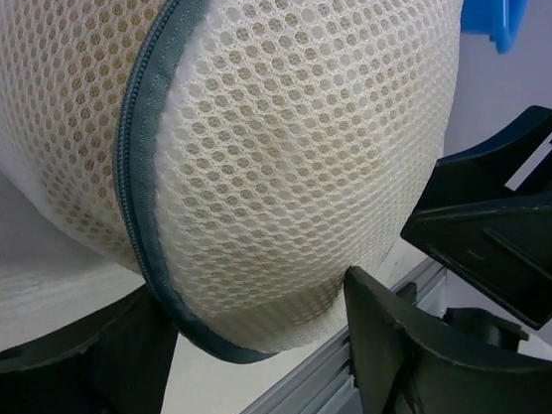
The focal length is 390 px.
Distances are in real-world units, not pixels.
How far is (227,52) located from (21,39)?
2.19 inches

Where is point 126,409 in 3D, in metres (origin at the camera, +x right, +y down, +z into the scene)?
(-0.036, 0.048, 0.092)

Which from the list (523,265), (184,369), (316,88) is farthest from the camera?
(184,369)

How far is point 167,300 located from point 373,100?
0.248ft

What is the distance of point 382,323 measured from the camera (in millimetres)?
96

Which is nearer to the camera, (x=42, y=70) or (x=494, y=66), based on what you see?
(x=42, y=70)

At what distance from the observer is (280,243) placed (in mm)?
106

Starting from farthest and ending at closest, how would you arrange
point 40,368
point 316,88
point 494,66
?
point 494,66
point 316,88
point 40,368

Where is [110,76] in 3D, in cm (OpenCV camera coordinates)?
(-3.7, -2.9, 8.8)

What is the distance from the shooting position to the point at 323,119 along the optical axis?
9.4 centimetres

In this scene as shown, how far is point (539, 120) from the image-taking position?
219 mm

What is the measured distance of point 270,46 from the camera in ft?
0.271

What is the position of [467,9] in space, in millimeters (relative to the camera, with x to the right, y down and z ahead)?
(174, -180, 343)

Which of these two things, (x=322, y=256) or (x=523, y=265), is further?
(x=523, y=265)

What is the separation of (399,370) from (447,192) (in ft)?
0.566

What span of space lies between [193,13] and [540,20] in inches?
28.30

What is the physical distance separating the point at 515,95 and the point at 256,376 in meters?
0.612

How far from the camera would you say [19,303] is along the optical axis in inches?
6.62

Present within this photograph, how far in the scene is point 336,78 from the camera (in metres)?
0.091

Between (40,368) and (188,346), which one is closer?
(40,368)

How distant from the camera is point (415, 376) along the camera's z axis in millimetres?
74

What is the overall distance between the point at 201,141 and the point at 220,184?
0.011 metres

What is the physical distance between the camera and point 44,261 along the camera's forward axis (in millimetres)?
174
